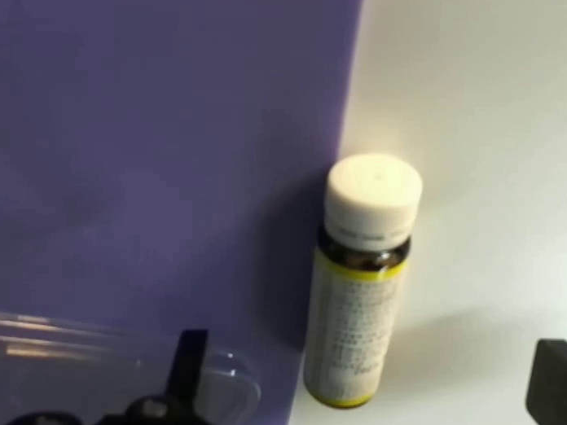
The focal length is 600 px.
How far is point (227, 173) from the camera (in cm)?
15.6
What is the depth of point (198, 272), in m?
0.18
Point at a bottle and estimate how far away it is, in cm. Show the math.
Position in the image: (375, 186)
Endpoints: (314, 271), (401, 289)
Size in the image = √((401 − 314)² + (289 − 271)²) = 89 px
Actual size ≈ 2.3 cm
Distance from the camera = focal length × actual size / size in the image = 600 × 2.3 / 89 = 15.5 cm
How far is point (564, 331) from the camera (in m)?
0.21
